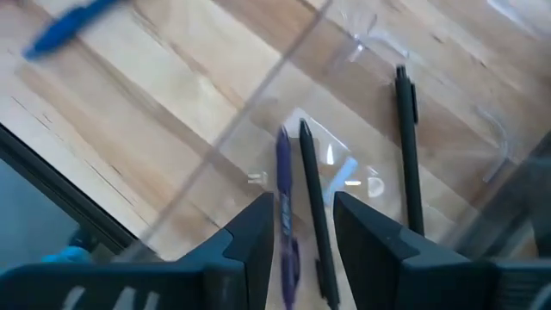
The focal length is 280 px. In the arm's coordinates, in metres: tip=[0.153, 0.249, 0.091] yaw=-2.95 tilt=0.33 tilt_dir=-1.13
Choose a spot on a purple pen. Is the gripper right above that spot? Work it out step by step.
Purple pen: pixel (282, 186)
Spot straight below the gripper: (307, 176)
Gap right in the image ~ -0.018 m
Gap up in the image ~ -0.007 m
Image right, in the arm's axes = (cos(yaw), sin(yaw)) = (cos(-2.95), sin(-2.95)) = (-0.982, -0.190)
Image up, in the arm's axes = (-sin(yaw), cos(yaw)) = (0.190, -0.982)
Move = gap right * image right + gap up * image up = -0.018 * (-0.982, -0.190) + (-0.007) * (0.190, -0.982) = (0.016, 0.010) m
Target = tip + move = (0.153, 0.249) + (0.016, 0.010) = (0.169, 0.259) m
Distance to move = sqrt(0.016**2 + 0.010**2) = 0.019 m
Lined up (within 0.02 m)? 0.019 < 0.02, so yes
